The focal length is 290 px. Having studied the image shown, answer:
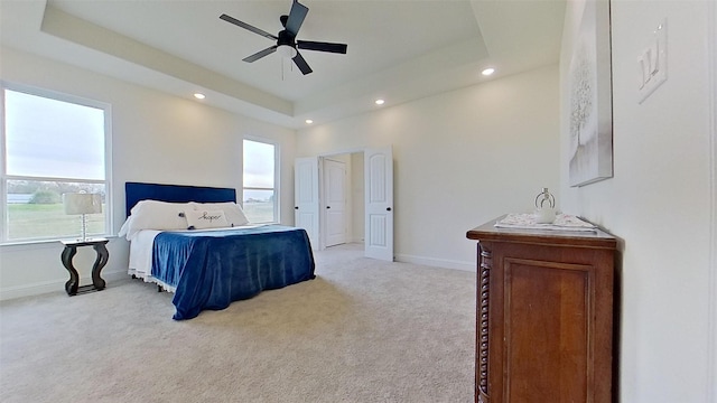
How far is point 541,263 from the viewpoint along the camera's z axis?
1062 millimetres

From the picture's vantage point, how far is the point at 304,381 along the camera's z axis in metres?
1.69

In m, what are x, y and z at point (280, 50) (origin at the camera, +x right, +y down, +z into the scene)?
(-0.82, -1.59, 3.07)

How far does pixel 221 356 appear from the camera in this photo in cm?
195

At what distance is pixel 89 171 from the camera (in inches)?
150

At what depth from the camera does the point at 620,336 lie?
0.98m

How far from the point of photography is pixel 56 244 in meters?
3.48

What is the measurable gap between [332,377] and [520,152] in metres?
3.60

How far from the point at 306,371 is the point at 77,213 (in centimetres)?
320

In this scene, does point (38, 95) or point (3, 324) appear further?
point (38, 95)

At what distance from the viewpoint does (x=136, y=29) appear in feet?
10.8

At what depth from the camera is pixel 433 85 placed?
427 cm

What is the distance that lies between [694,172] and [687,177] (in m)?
0.03

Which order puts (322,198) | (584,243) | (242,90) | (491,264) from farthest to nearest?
(322,198), (242,90), (491,264), (584,243)

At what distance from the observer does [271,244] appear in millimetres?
3436

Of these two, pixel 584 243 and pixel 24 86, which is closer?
pixel 584 243

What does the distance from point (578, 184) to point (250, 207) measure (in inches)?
210

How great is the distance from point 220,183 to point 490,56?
15.2 ft

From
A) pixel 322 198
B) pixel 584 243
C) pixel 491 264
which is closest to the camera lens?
pixel 584 243

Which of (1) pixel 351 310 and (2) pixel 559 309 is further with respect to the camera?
(1) pixel 351 310

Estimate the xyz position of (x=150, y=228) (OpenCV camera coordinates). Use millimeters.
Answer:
(-2703, 357, 3777)

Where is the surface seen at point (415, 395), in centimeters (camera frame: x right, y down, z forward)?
(30, 105, 157)

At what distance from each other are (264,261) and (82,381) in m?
1.77
